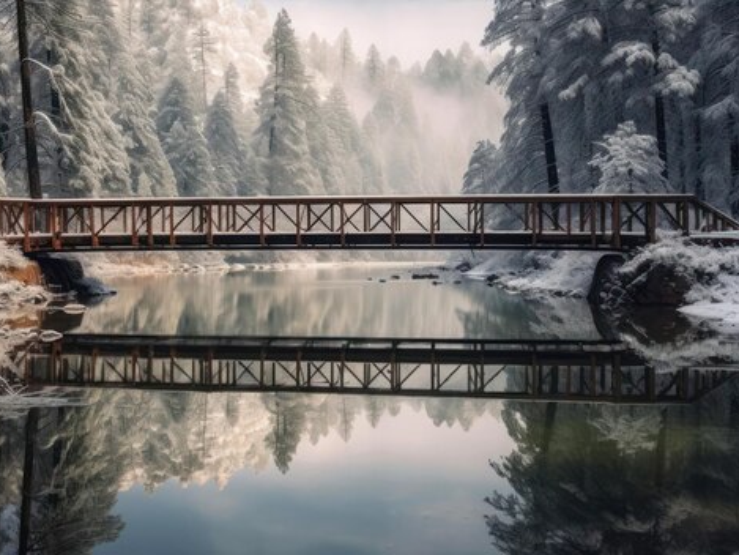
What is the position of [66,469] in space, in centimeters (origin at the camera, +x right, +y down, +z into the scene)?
(-301, 191, 829)

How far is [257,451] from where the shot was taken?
9168 mm

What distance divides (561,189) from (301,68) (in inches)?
1492

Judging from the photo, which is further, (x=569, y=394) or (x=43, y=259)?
(x=43, y=259)

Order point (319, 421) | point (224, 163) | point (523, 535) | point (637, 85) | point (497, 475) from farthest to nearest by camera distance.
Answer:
point (224, 163)
point (637, 85)
point (319, 421)
point (497, 475)
point (523, 535)

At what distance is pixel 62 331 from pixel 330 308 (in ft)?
34.3

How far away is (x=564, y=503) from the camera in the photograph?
7264 mm

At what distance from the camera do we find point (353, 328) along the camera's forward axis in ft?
73.5

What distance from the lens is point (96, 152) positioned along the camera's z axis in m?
38.8

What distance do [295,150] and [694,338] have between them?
53.0 meters

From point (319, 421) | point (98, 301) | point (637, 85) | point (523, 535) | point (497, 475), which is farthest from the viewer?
point (637, 85)

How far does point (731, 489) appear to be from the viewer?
300 inches

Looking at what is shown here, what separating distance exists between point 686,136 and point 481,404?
28925 millimetres

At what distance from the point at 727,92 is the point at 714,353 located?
910 inches

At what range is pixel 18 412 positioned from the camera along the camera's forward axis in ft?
34.9

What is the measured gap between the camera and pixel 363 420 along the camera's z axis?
36.4 ft

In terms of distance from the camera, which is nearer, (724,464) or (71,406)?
(724,464)

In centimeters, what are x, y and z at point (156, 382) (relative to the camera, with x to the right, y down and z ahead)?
(-351, 173, 1379)

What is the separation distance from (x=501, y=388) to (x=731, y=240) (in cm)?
1571

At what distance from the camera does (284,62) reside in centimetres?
6927

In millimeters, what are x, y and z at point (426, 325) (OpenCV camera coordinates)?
(1562, 1330, 23446)

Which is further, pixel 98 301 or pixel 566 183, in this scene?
pixel 566 183

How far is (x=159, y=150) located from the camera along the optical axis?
56.7m
